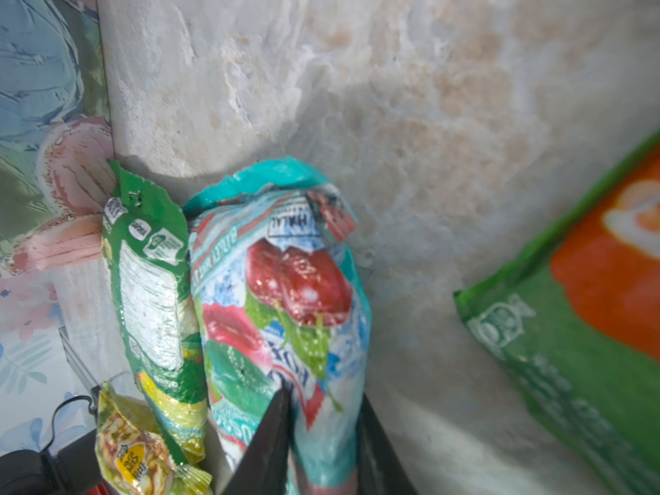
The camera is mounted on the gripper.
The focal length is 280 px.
<question>camera to pixel (x=30, y=288) longer than camera to pixel (x=548, y=96)? (Y/N)</question>
<answer>Y</answer>
